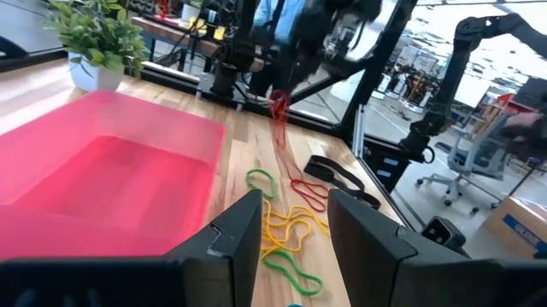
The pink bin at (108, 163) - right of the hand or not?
nope
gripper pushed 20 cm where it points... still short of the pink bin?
yep
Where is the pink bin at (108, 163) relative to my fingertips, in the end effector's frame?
23.0 cm left, 7.7 cm down and 23.9 cm forward
